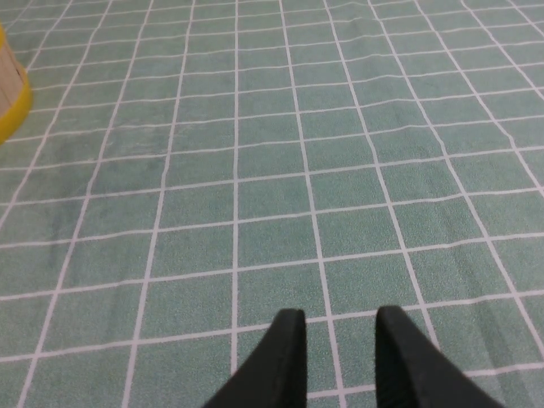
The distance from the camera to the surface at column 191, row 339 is 26 centimeters.
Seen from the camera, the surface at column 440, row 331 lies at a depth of 24 centimeters.
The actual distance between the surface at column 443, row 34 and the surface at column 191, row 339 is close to 37 centimeters.
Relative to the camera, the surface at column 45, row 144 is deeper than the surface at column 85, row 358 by 15 centimeters.
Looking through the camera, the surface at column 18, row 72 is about 44 centimeters away.
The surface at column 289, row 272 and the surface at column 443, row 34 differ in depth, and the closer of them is the surface at column 289, row 272.
